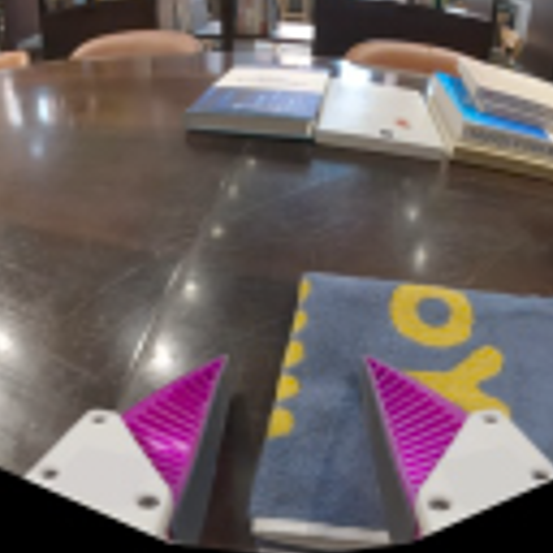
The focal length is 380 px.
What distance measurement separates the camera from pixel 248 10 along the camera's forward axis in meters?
1.28

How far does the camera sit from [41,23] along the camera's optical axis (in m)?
1.39

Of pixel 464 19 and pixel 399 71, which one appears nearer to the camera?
pixel 399 71

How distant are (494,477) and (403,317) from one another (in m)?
0.15

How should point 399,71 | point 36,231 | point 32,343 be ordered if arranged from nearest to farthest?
point 32,343
point 36,231
point 399,71

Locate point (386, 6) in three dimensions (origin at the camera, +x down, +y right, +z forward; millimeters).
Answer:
(-1022, 426, 1137)

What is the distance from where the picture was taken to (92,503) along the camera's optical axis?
66 millimetres

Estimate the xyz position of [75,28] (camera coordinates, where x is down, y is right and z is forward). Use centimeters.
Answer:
(-120.6, -105.8, 140.7)

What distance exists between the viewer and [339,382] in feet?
0.60

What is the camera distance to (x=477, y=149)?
368mm

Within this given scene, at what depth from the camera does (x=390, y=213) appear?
1.031ft

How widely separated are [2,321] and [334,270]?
248 mm

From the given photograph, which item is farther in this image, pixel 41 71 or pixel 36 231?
pixel 41 71

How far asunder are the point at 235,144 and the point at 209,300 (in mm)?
218

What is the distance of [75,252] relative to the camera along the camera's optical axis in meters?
0.27

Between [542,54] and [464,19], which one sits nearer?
[464,19]

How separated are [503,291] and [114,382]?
0.27m

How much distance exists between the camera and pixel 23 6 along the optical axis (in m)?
1.53

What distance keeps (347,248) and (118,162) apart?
0.26 metres

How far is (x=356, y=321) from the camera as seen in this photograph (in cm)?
21.2

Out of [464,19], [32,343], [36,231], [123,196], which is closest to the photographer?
[32,343]

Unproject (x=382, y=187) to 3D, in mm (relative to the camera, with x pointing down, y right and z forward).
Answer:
(-82, 101, 343)

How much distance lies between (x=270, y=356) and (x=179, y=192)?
0.610 feet
